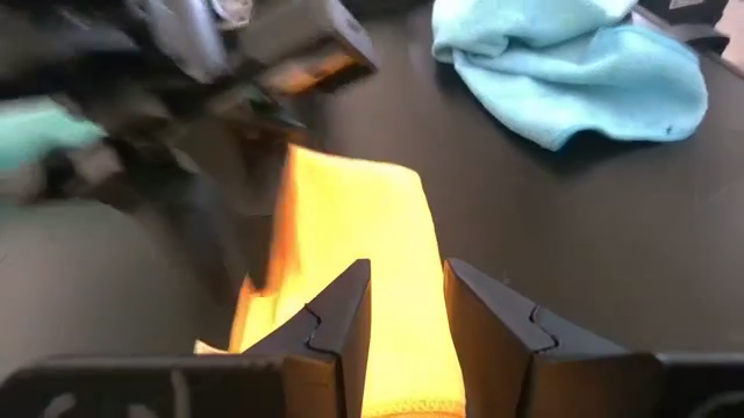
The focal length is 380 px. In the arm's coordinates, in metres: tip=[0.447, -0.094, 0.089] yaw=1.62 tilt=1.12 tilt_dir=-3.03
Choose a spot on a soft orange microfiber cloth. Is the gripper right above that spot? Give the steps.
Soft orange microfiber cloth: pixel (352, 208)
Where the gripper would land: (424, 388)
Offset right in the image ~ -0.030 m
Offset up in the image ~ 0.086 m
Image right, in the arm's axes = (cos(yaw), sin(yaw)) = (cos(1.62), sin(1.62)) = (-0.049, 0.999)
Image up, in the arm's axes = (-sin(yaw), cos(yaw)) = (-0.999, -0.049)
Move = offset right * image right + offset up * image up = -0.030 * (-0.049, 0.999) + 0.086 * (-0.999, -0.049) = (-0.084, -0.034) m
Target = tip + move = (0.447, -0.094) + (-0.084, -0.034) = (0.363, -0.128) m
Length of the move = sqrt((-0.084)**2 + (-0.034)**2) = 0.091 m
Lined up (within 0.02 m)? 0.091 >= 0.02, so no
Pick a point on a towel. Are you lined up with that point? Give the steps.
Towel: pixel (566, 71)
Where the gripper would land: (424, 388)
Offset right in the image ~ 0.125 m
Offset up in the image ~ 0.205 m
Image right, in the arm's axes = (cos(yaw), sin(yaw)) = (cos(1.62), sin(1.62)) = (-0.049, 0.999)
Image up, in the arm's axes = (-sin(yaw), cos(yaw)) = (-0.999, -0.049)
Move = offset right * image right + offset up * image up = 0.125 * (-0.049, 0.999) + 0.205 * (-0.999, -0.049) = (-0.211, 0.115) m
Target = tip + move = (0.447, -0.094) + (-0.211, 0.115) = (0.236, 0.021) m
Length of the move = sqrt((-0.211)**2 + 0.115**2) = 0.240 m
Lined up (within 0.02 m)? 0.240 >= 0.02, so no
